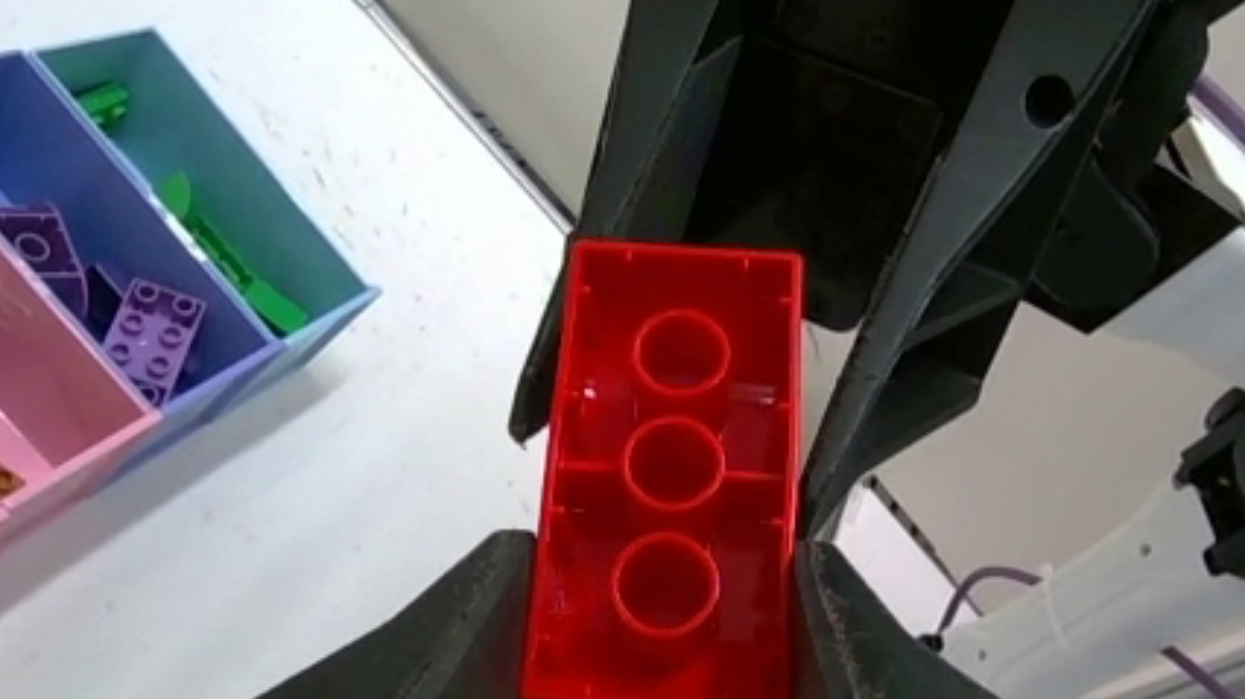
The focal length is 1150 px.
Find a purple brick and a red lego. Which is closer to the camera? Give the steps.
Purple brick: at (156, 323), depth ≈ 49.6 cm
Red lego: at (676, 440), depth ≈ 14.4 cm
Compare the depths: 14.4 < 49.6
Closer: red lego
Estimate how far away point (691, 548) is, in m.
0.135
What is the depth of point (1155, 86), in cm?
28.6
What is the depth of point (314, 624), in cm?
54.2
